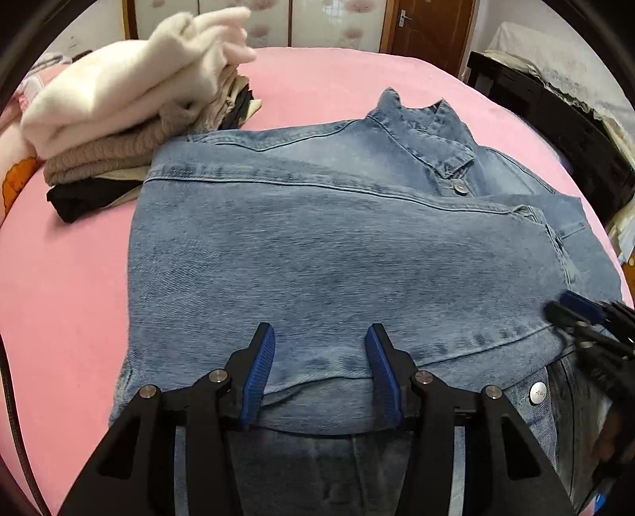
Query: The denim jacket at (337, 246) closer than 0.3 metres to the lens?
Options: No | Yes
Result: Yes
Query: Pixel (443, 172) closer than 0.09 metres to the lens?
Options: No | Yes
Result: No
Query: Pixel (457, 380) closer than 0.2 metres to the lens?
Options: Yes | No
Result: Yes
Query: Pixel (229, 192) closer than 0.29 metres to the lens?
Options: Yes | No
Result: Yes
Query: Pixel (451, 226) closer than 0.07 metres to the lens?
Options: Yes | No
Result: No
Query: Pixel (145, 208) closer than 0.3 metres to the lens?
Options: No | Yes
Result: Yes
